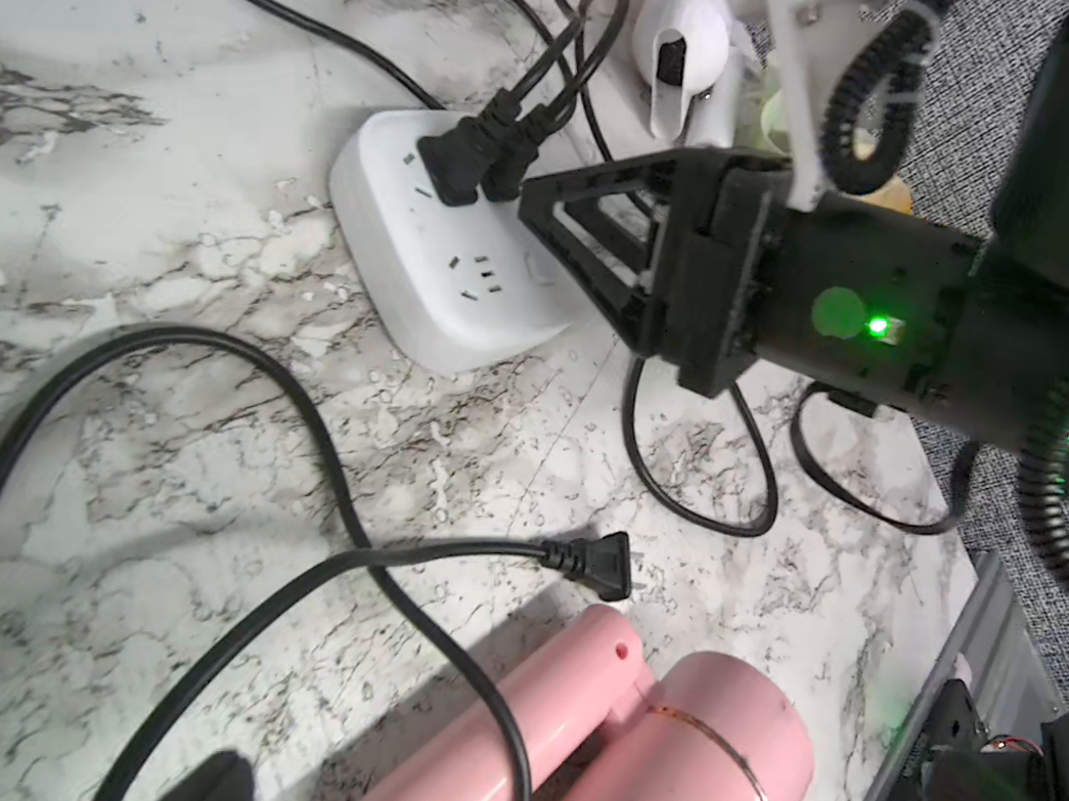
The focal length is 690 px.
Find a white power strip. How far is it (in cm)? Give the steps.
Pixel: (470, 291)
Edge pixels: (367, 292), (496, 203)
Size in pixels = √((496 − 367)² + (292 − 203)²) = 157 px
Actual size ≈ 6.4 cm
Depth = focal length × actual size ÷ size in pixels = 690 × 6.4 ÷ 157 = 28.1 cm
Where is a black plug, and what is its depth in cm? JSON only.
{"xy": [592, 559], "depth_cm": 28.4}
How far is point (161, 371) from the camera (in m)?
0.205
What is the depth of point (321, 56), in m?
0.284
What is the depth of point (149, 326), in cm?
20.7
